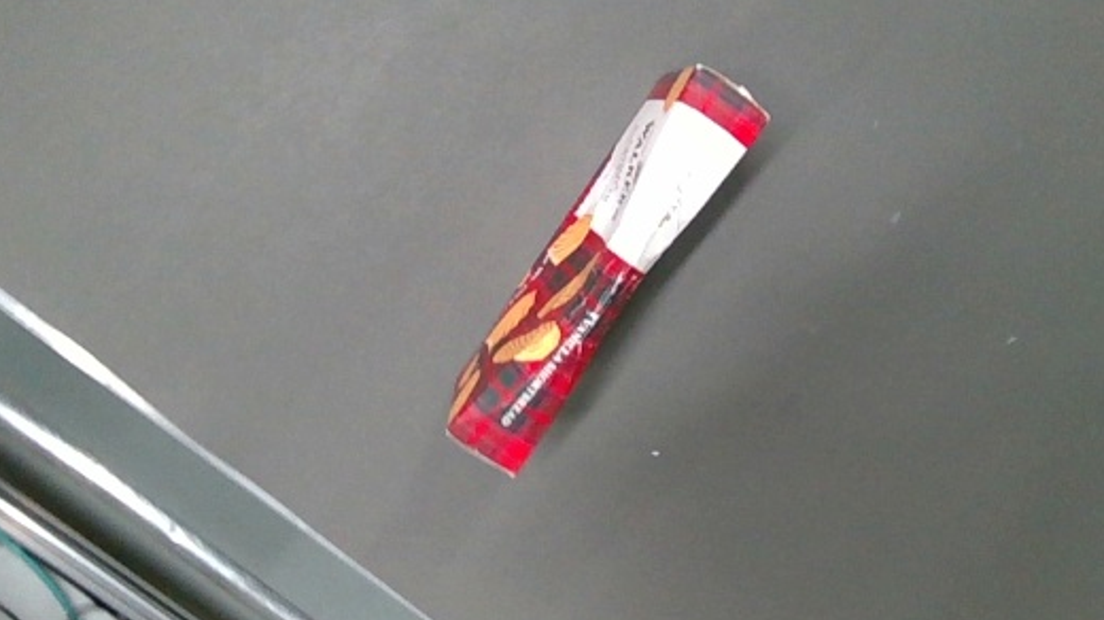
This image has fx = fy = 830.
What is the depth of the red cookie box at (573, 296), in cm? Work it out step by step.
True span ≈ 21.3 cm
Opposite edges: (466, 446), (730, 79)
Span in pixels = √((730 − 466)² + (446 − 79)²) = 452 px
Depth = focal length × true span / span in pixels = 830 × 21.3 / 452 = 39.1 cm
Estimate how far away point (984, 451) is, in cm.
55.4
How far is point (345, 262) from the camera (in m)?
0.483
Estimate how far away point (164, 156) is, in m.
0.459
